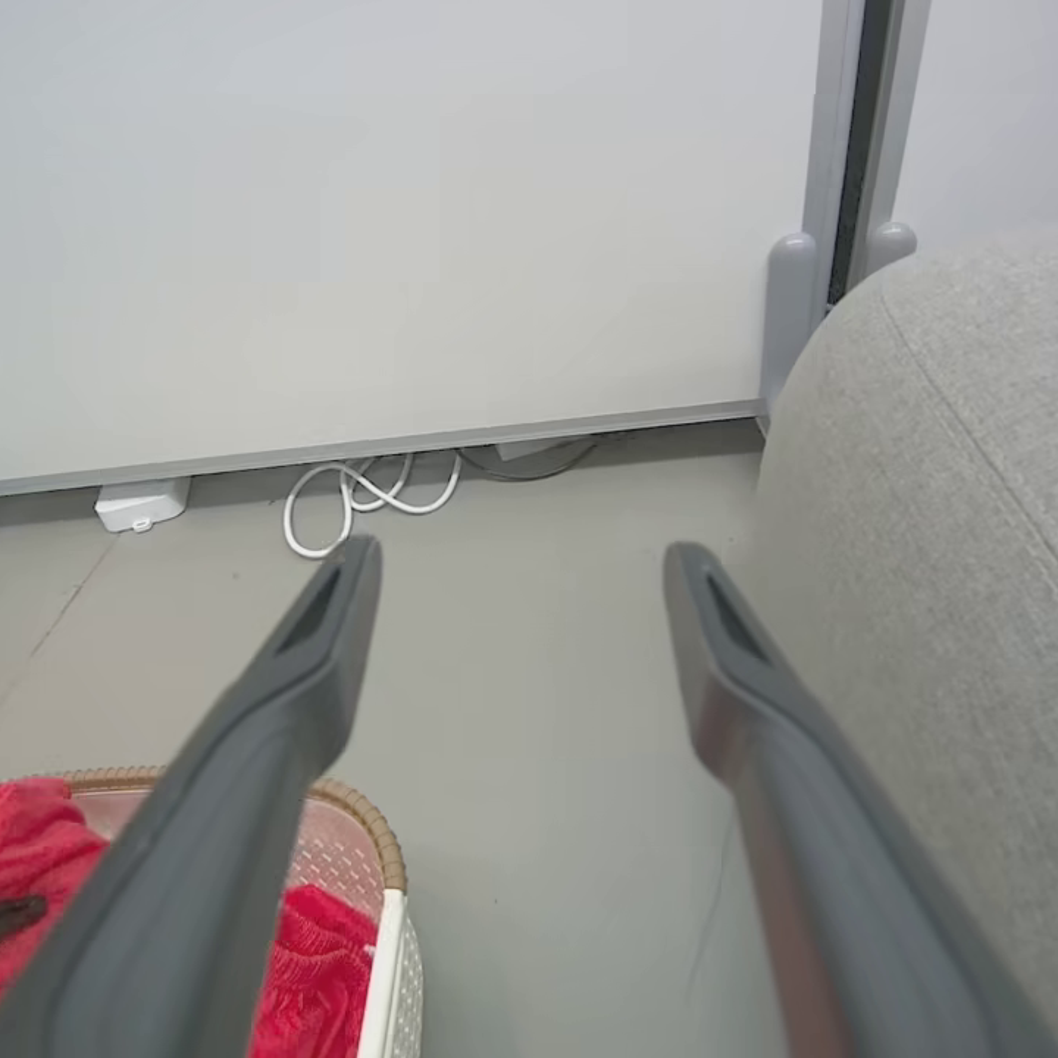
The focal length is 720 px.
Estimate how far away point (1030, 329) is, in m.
0.252
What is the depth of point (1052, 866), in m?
0.159
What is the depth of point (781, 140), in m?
0.548
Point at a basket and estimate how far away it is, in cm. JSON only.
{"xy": [347, 854], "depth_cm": 38.8}
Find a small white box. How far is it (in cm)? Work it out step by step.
Pixel: (138, 504)
Endpoints: (96, 511), (185, 501)
Apparent span = √((185 − 96)² + (511 − 501)²) = 90 px
Actual span ≈ 9.9 cm
Depth = focal length × actual span / apparent span = 720 × 9.9 / 90 = 79.2 cm
